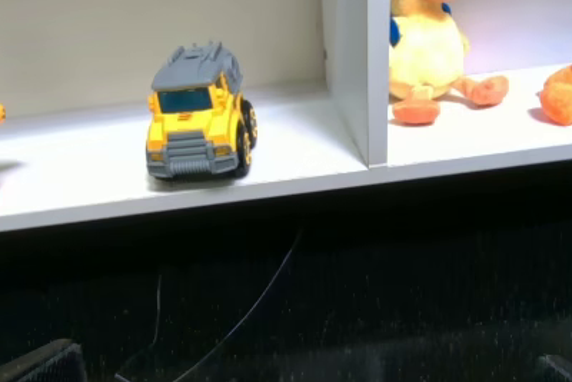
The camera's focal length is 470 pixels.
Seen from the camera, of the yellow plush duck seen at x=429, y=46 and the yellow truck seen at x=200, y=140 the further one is the yellow plush duck.
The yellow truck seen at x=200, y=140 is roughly 7cm across.
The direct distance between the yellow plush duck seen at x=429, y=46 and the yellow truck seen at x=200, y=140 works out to 19cm.
